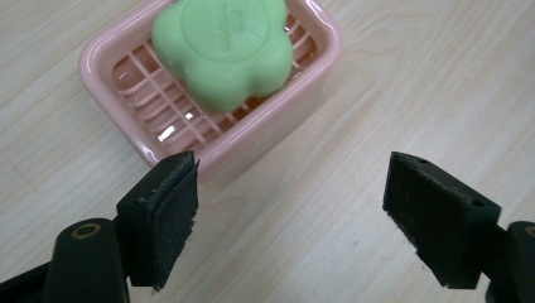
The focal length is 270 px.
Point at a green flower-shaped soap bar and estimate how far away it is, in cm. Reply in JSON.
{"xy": [221, 42], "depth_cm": 11.8}
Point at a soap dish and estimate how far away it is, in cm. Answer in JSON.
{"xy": [149, 106], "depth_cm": 14.6}
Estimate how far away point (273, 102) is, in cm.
13.6
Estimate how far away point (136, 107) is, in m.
0.145
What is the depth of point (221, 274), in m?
0.152
